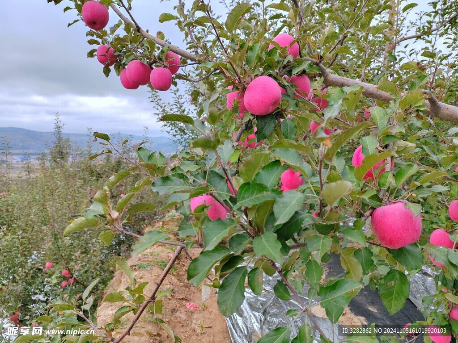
1. Quick check: width of the pink apple @ (396,225)?
8.1 cm
2. Need depth of the pink apple @ (396,225) from the camera.
50.5 cm
3. How far does the camera sit from the green leaf @ (232,291)?
43.9 cm
